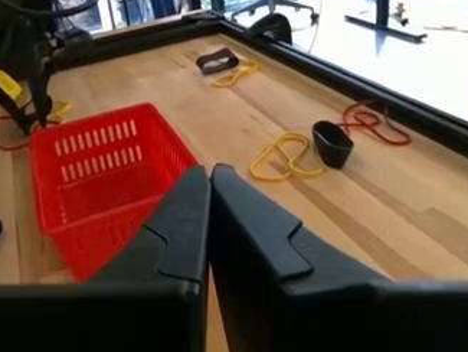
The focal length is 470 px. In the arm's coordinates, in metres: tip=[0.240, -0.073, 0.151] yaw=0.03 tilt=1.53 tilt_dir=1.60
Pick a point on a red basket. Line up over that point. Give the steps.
Red basket: at (111, 157)
Where the gripper would land: below the picture
Error right in the picture ≈ -0.081 m
Error up in the picture ≈ 0.288 m
Picture right, in the arm's axes = (cos(yaw), sin(yaw)) = (cos(0.03), sin(0.03)) = (1.000, 0.030)
Picture up, in the arm's axes = (-sin(yaw), cos(yaw)) = (-0.030, 1.000)
Move = error right · picture right + error up · picture up = -0.081 · (1.000, 0.030) + 0.288 · (-0.030, 1.000) = (-0.090, 0.286) m
New position = tip + move = (0.240, -0.073) + (-0.090, 0.286) = (0.150, 0.213) m
Distance to move = √((-0.090)² + 0.286²) = 0.300 m
Already lined up (within 0.02 m)? 0.300 ≥ 0.02, so no
